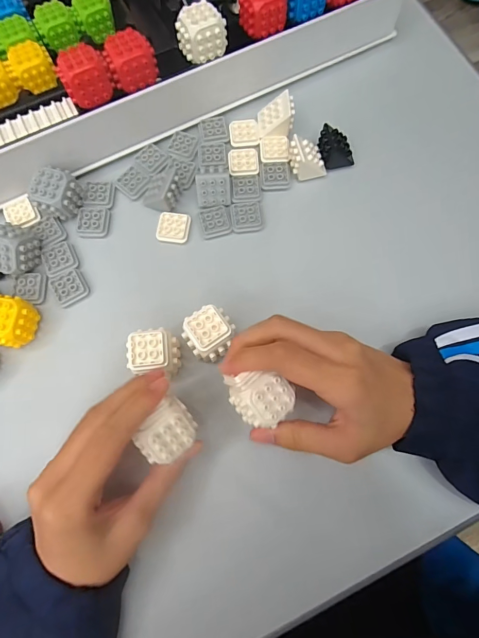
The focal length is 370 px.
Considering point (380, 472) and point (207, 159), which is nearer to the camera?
point (380, 472)

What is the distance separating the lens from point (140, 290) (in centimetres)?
31.0

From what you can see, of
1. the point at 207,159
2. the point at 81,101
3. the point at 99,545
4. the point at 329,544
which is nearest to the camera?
the point at 99,545

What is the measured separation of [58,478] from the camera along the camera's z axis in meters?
0.200

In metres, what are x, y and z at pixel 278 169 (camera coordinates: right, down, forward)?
(0.036, -0.138, 0.335)

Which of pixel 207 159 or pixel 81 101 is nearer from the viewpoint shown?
pixel 81 101

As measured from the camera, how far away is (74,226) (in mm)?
326

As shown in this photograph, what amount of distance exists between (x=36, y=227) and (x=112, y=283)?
0.087 m

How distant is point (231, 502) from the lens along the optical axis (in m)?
0.277

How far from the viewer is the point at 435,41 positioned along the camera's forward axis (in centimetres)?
37.5

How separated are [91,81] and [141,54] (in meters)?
0.045

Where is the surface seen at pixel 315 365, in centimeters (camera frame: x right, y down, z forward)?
(4.4, 2.7, 21.3)

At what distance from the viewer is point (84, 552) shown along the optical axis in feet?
0.679

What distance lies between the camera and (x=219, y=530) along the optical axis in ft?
0.890

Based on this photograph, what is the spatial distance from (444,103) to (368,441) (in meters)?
0.336

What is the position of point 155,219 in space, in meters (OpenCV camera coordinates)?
(-0.075, -0.090, 0.330)

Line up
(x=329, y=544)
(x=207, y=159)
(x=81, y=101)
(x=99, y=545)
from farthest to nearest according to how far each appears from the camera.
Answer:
(x=207, y=159), (x=81, y=101), (x=329, y=544), (x=99, y=545)

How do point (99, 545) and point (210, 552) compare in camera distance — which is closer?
point (99, 545)

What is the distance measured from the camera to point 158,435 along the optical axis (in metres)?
0.222

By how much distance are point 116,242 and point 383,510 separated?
11.88 inches

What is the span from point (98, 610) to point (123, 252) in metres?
0.258

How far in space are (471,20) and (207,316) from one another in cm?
158.2

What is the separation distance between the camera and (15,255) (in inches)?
11.38
